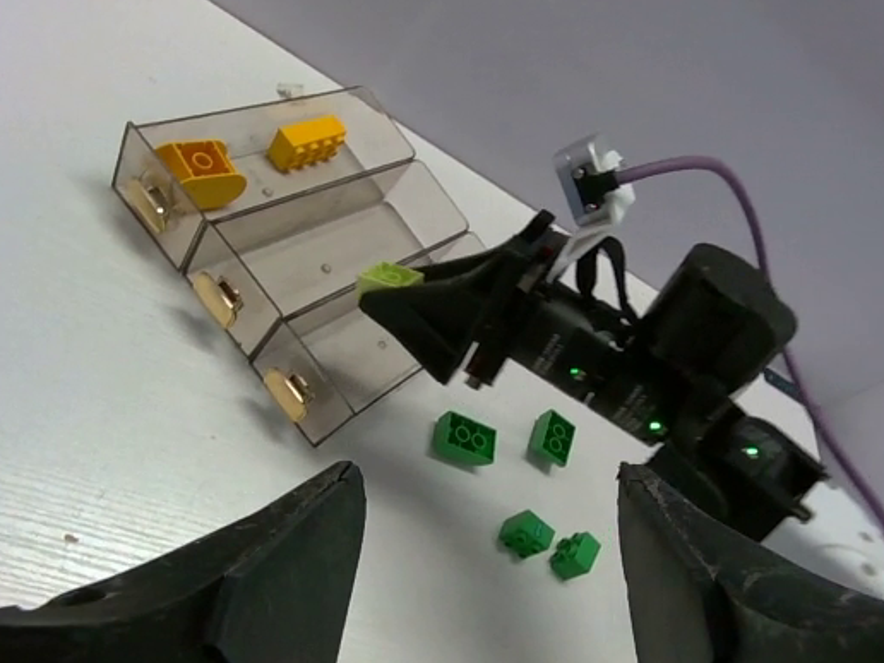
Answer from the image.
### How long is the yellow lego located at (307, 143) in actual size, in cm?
6.8 cm

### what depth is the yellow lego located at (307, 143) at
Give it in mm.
557 mm

